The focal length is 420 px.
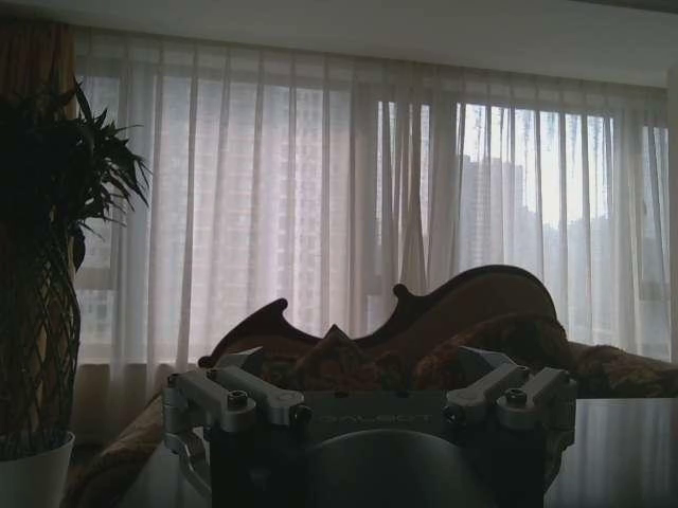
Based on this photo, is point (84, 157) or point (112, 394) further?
point (112, 394)

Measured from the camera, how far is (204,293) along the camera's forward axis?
93.41 inches

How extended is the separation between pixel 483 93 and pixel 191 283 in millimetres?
2186

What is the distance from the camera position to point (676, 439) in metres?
0.527

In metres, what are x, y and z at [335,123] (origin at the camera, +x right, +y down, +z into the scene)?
(-0.024, -0.815, 2.526)

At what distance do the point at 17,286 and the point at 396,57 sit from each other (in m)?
2.185

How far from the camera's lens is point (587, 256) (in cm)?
273.2

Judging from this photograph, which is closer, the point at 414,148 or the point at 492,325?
the point at 492,325

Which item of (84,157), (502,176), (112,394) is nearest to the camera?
(84,157)

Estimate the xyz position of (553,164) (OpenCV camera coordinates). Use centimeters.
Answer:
(142.1, -61.5, 274.0)

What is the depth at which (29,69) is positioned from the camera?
2.139 meters

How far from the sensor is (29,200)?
60.89 inches

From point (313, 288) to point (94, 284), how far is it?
48.09 inches

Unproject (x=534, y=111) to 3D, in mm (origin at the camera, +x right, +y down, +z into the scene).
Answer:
(1297, -969, 2744)

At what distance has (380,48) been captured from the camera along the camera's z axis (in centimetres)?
229.9

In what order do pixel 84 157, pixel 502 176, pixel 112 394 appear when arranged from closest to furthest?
pixel 84 157 → pixel 112 394 → pixel 502 176

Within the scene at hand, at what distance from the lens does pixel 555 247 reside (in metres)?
2.707

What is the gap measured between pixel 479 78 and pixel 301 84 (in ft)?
3.831

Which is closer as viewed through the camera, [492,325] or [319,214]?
[492,325]

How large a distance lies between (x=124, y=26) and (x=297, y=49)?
0.920 metres

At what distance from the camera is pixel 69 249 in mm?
1753

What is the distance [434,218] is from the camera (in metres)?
2.611

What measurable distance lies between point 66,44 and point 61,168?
44.08 inches
